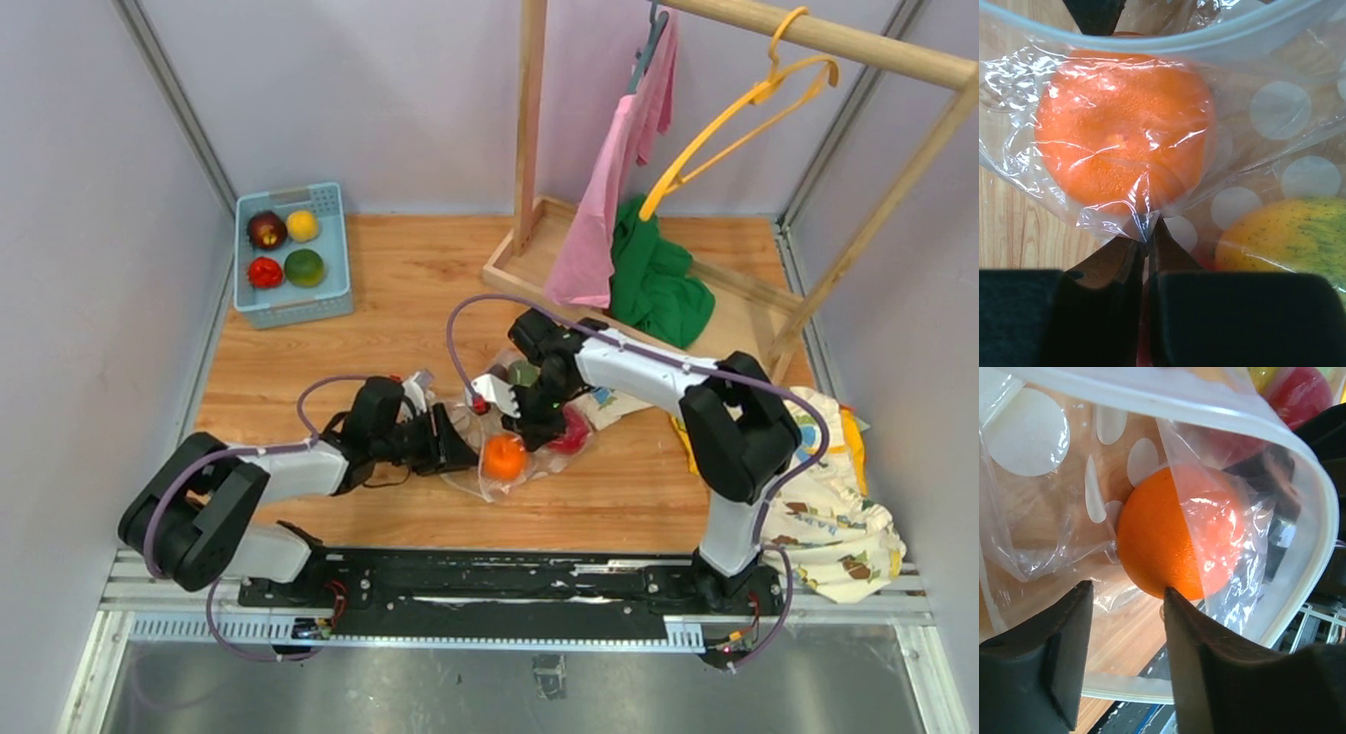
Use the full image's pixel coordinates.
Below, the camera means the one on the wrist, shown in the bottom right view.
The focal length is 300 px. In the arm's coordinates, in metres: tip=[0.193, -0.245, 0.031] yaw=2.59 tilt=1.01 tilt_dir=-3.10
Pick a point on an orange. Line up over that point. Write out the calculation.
Orange: at (1173, 547)
Going straight down, the gripper lands at: (1088, 575)
Error right in the picture ≈ 0.017 m
Error up in the picture ≈ 0.022 m
Picture right, in the arm's axes = (cos(yaw), sin(yaw)) = (cos(2.59), sin(2.59)) = (-0.852, 0.524)
Picture up, in the arm's axes = (-sin(yaw), cos(yaw)) = (-0.524, -0.852)
Move = error right × picture right + error up × picture up = 0.017 × (-0.852, 0.524) + 0.022 × (-0.524, -0.852) = (-0.026, -0.010) m
Goal = tip + move = (0.193, -0.245) + (-0.026, -0.010) = (0.167, -0.255) m
Length of the move = √((-0.026)² + (-0.010)²) = 0.028 m
Lined up already (within 0.02 m)? 0.028 ≥ 0.02, so no
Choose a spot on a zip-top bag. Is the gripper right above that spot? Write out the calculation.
Zip-top bag: at (1024, 527)
Going straight down, the gripper lands at: (1088, 575)
Error right in the picture ≈ -0.037 m
Error up in the picture ≈ 0.036 m
Picture right, in the arm's axes = (cos(yaw), sin(yaw)) = (cos(2.59), sin(2.59)) = (-0.852, 0.524)
Picture up, in the arm's axes = (-sin(yaw), cos(yaw)) = (-0.524, -0.852)
Move = error right × picture right + error up × picture up = -0.037 × (-0.852, 0.524) + 0.036 × (-0.524, -0.852) = (0.013, -0.050) m
Goal = tip + move = (0.193, -0.245) + (0.013, -0.050) = (0.206, -0.295) m
Length of the move = √(0.013² + (-0.050)²) = 0.052 m
Lined up (within 0.02 m)? 0.052 ≥ 0.02, so no
